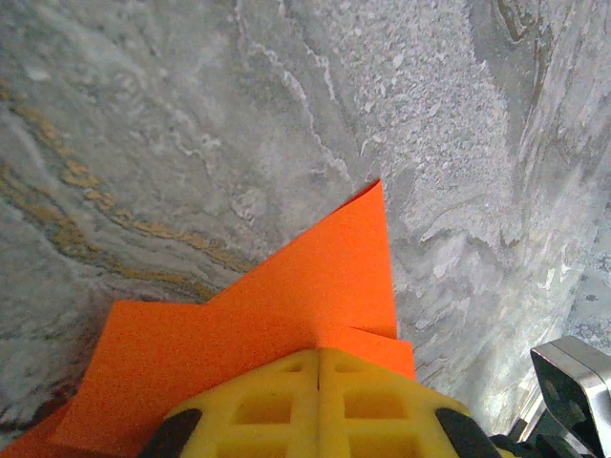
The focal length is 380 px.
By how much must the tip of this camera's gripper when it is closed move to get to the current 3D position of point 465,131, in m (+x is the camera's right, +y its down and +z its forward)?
(0.048, -0.066, 0.026)

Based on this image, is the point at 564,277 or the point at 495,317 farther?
the point at 564,277

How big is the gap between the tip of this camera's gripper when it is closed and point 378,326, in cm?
2.6

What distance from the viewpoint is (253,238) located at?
6.9cm

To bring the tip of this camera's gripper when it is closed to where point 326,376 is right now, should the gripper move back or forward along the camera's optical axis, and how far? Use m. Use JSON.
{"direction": "back", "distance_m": 0.018}

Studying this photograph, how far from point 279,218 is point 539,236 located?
0.228m

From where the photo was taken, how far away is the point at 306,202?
0.250 ft

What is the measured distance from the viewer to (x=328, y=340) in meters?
0.094

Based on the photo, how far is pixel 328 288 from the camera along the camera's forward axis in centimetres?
8.8

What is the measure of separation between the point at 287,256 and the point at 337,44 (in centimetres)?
4.2

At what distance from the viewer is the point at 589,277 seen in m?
0.565

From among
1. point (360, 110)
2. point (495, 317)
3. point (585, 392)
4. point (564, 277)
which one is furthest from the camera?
point (564, 277)

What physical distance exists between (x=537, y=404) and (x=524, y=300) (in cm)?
39.4

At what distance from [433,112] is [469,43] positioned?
24mm

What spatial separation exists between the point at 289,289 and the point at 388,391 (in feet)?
0.091

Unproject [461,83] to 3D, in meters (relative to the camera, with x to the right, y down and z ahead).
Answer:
(0.044, -0.042, 0.108)

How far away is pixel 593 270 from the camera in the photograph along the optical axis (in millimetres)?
560

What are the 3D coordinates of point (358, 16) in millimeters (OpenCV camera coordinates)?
(9, -41, 71)

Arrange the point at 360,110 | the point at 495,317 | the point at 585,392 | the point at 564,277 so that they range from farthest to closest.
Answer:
the point at 564,277, the point at 495,317, the point at 585,392, the point at 360,110

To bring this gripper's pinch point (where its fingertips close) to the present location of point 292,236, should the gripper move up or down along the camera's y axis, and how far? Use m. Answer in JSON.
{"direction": "up", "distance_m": 0.034}

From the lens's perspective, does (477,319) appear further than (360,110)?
Yes

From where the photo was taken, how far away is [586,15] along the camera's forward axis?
0.177 m

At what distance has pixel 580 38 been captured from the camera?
0.592 feet

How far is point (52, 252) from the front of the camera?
0.046 meters

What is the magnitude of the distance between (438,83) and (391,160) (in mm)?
26

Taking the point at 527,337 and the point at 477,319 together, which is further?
the point at 527,337

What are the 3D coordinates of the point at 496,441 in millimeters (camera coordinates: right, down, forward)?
(106, 121, 211)
